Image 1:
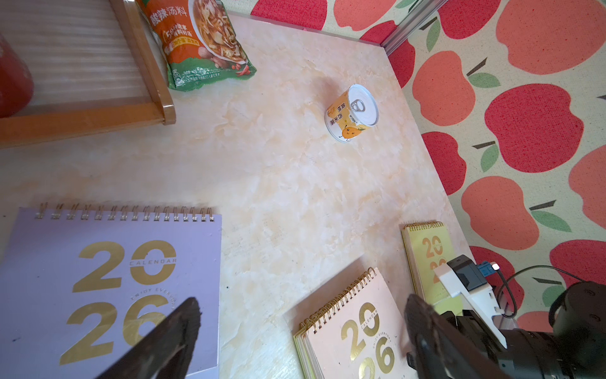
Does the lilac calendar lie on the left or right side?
left
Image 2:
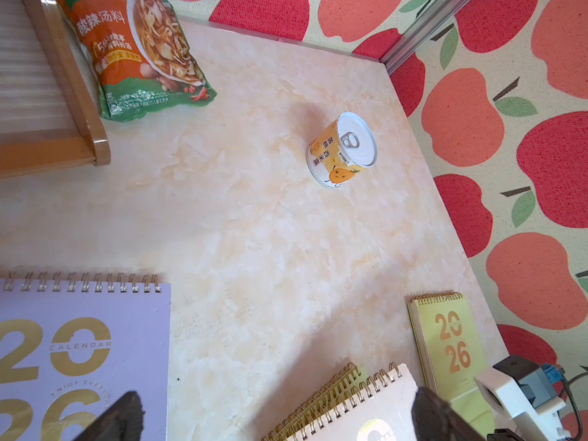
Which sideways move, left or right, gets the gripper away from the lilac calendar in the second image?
right
